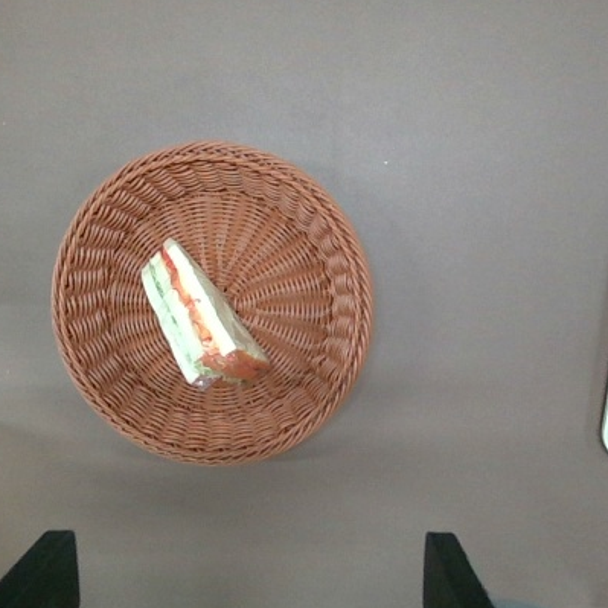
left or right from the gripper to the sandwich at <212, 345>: Left
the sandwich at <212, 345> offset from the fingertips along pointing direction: 12.4in
